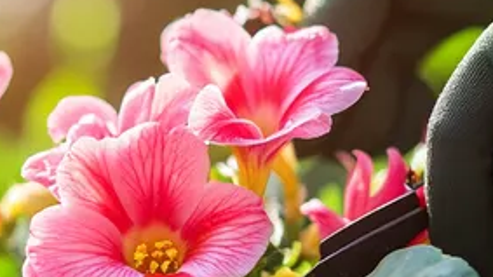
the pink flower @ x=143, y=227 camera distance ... 57 cm
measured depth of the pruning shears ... 58 cm
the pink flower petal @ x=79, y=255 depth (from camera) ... 55 cm
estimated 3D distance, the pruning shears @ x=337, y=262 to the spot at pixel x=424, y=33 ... 22 cm
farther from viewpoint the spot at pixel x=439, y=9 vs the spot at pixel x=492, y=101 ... the spot at pixel x=439, y=9
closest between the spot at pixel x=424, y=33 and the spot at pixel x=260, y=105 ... the spot at pixel x=260, y=105
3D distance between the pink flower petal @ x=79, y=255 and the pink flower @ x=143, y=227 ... 3 cm
